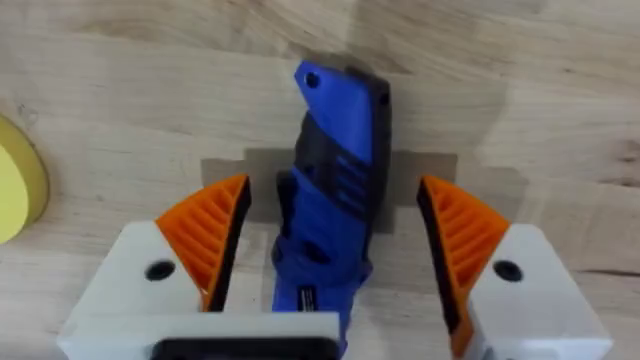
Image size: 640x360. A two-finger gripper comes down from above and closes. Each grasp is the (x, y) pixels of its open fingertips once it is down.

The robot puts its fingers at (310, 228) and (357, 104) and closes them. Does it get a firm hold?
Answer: No

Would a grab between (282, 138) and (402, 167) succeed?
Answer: Yes

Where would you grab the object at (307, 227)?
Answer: [[261, 169], [400, 183]]

